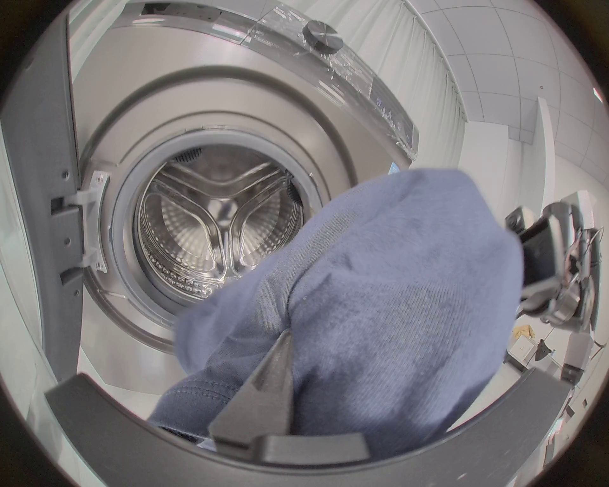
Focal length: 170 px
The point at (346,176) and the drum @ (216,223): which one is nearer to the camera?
The point at (346,176).
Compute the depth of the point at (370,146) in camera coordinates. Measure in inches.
9.5 in.
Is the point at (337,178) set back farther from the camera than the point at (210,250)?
Nope.
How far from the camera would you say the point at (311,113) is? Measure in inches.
7.4 in.
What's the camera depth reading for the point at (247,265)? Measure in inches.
21.8 in.
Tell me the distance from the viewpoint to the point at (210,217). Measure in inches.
17.0 in.
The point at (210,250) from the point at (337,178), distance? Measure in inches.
17.2 in.
